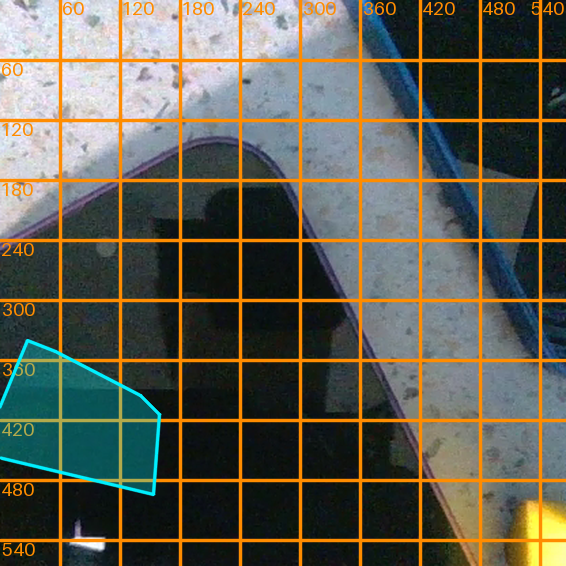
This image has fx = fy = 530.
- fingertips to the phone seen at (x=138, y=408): 17 mm to the left, 23 mm up, 3 mm forward.
